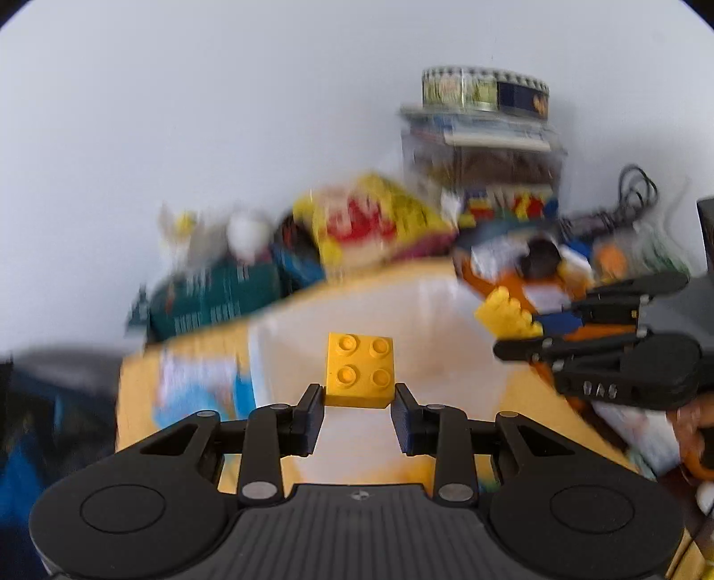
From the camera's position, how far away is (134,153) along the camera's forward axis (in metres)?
0.51

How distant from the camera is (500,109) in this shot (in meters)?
0.42

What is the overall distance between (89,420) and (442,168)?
96.4cm

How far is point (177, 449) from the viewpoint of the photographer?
0.259 feet

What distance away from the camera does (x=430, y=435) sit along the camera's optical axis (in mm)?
99

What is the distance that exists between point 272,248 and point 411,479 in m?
0.49

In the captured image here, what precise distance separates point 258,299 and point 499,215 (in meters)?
0.48

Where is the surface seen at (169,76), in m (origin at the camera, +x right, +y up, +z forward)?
(-0.366, 0.476, 0.444)

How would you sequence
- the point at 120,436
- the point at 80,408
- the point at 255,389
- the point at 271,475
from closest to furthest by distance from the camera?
the point at 271,475, the point at 255,389, the point at 120,436, the point at 80,408

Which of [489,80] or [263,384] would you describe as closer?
[263,384]

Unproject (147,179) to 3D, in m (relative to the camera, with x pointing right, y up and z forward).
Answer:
(-0.434, 0.289, 0.548)

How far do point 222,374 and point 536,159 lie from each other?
70.3cm

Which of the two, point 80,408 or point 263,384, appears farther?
point 80,408

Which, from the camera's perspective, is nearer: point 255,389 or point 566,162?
point 255,389

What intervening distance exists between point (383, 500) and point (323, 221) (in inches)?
21.02

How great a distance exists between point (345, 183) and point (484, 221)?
0.28 meters

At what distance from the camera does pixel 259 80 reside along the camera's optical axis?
52.1cm

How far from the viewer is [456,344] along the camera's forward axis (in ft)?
1.40

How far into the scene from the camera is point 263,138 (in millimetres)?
596

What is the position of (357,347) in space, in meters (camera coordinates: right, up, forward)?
(0.001, -0.012, 0.144)

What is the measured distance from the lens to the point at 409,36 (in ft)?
1.79

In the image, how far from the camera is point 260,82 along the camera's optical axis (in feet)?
1.72

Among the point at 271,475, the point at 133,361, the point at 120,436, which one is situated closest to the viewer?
the point at 271,475
